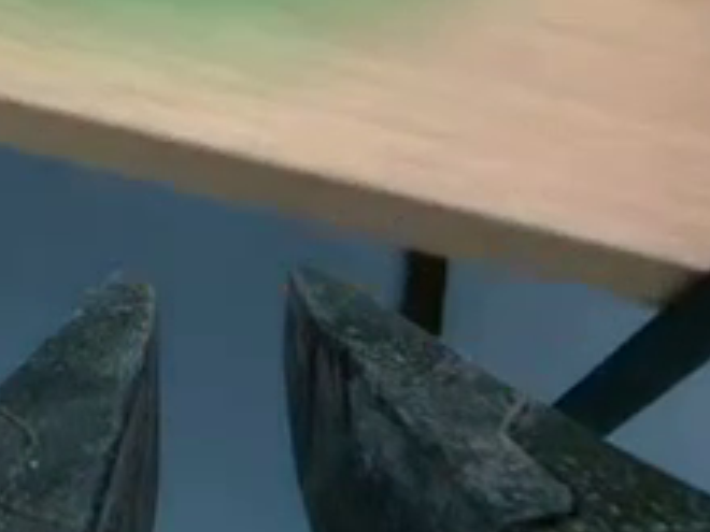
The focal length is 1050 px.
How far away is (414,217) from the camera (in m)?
0.14

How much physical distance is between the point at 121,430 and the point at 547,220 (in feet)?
0.26

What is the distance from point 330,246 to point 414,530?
223 mm

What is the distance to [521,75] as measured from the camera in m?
0.15

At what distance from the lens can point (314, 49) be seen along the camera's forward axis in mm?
143

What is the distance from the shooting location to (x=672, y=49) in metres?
0.16

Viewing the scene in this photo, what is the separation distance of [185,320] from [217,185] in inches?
5.63

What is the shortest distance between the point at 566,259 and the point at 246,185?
0.136ft

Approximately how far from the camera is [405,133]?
0.14 m

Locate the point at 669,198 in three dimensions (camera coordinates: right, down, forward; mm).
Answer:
(39, -9, 144)

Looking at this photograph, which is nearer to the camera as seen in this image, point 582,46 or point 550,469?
point 550,469

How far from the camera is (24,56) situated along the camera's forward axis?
132mm

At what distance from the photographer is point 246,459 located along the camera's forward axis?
0.26 meters

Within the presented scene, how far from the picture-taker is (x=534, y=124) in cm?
14.5

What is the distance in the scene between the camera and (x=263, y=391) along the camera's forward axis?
0.27 m

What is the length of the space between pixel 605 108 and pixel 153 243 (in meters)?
0.16

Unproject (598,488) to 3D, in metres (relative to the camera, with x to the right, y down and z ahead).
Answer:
(0.014, 0.013, 0.069)

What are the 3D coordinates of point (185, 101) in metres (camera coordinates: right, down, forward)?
(-0.022, -0.021, 0.135)
